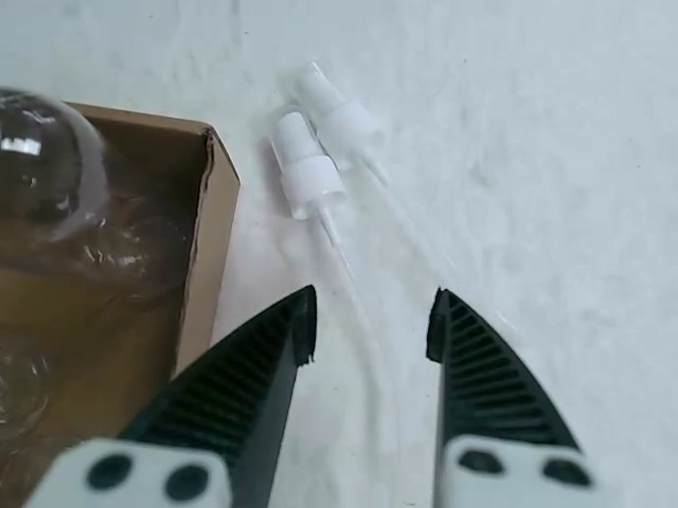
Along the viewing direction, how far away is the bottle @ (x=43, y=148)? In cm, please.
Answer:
About 11.4 cm.
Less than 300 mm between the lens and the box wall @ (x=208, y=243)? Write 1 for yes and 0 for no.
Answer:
1
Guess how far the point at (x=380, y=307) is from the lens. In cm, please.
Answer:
About 19.8 cm.
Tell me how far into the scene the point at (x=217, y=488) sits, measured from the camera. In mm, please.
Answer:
About 69 mm.
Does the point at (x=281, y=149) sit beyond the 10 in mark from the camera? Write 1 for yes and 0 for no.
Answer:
0
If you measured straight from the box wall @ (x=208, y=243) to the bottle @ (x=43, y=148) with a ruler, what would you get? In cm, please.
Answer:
About 6.5 cm.
